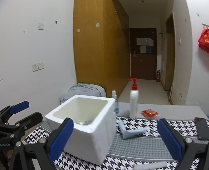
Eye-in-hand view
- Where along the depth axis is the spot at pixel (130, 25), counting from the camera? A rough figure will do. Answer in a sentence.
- The spot at pixel (130, 25) has a depth from the camera of 3.4 m.
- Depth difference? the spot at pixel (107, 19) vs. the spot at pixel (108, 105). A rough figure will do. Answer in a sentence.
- The spot at pixel (107, 19) sits deeper in the scene than the spot at pixel (108, 105), by 1.1 m.
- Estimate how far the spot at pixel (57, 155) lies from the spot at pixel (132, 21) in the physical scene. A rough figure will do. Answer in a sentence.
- Taking depth into account, the spot at pixel (132, 21) and the spot at pixel (57, 155) are 4.3 m apart.
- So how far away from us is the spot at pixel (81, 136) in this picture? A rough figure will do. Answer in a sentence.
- Looking through the camera, the spot at pixel (81, 136) is about 0.2 m away.
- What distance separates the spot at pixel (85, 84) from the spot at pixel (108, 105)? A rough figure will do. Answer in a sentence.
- The straight-line distance between the spot at pixel (85, 84) and the spot at pixel (108, 105) is 1.5 m.
